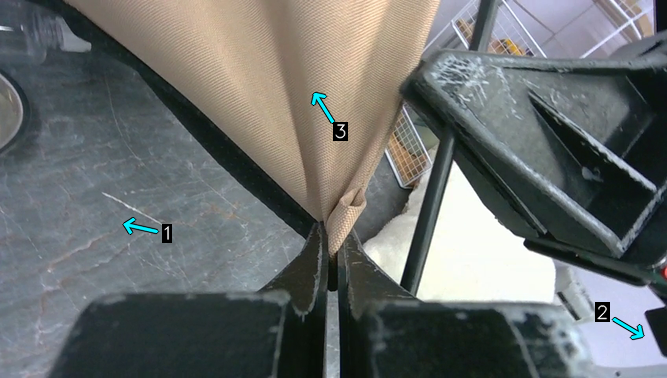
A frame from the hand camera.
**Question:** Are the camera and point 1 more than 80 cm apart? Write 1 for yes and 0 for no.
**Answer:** 0

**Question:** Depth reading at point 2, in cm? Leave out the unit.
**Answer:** 65.5

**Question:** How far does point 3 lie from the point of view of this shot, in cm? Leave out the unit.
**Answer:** 12.1

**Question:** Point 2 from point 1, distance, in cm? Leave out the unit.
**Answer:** 89.9

